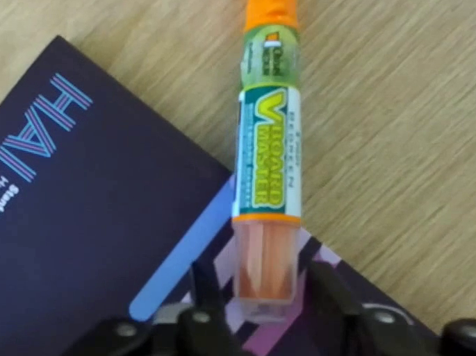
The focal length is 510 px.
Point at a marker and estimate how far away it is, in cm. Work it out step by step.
Pixel: (267, 208)
Opposite edges: (238, 142), (300, 142)
Apparent size = 300 − 238 = 62 px
Physical size ≈ 2.0 cm
Depth = focal length × physical size / apparent size = 510 × 2.0 / 62 = 16.5 cm
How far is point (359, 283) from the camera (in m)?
0.176
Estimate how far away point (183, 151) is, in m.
0.177
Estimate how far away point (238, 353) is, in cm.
10.3
